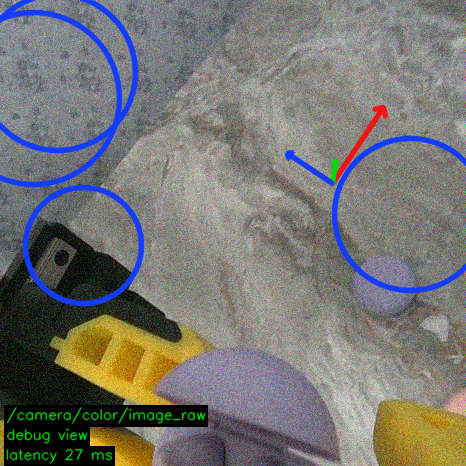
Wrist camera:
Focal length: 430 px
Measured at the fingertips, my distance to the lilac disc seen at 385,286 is 27 centimetres.
